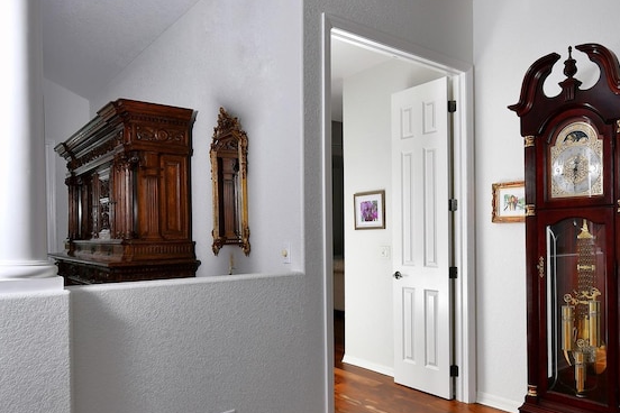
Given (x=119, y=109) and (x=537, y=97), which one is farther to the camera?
(x=119, y=109)

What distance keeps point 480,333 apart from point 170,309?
2344mm

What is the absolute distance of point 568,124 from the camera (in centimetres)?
288

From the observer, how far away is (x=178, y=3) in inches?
163

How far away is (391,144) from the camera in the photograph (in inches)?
175

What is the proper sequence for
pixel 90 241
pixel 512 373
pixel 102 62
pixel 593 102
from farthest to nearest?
pixel 102 62 → pixel 90 241 → pixel 512 373 → pixel 593 102

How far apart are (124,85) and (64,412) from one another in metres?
4.18

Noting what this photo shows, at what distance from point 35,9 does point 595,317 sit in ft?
9.92

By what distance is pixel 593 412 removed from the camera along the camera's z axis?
2.74m

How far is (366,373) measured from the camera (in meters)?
4.51

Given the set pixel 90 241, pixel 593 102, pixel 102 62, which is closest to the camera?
pixel 593 102

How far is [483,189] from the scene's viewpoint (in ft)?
12.1

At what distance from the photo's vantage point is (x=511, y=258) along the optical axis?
3.53 metres

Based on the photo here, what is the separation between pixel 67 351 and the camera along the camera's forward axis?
199cm

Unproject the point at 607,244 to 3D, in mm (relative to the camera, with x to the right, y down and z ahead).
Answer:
(1540, 196, 2713)

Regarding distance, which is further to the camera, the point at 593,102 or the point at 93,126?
the point at 93,126

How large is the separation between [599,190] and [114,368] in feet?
8.29

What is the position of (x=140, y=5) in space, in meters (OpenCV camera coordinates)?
(-1.36, -1.62, 4.22)

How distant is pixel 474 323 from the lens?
372 centimetres

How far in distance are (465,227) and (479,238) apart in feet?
0.43

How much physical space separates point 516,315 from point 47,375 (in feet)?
9.31

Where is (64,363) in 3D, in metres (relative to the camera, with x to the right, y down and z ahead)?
(-0.94, 0.60, 1.98)

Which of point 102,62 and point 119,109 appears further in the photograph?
point 102,62
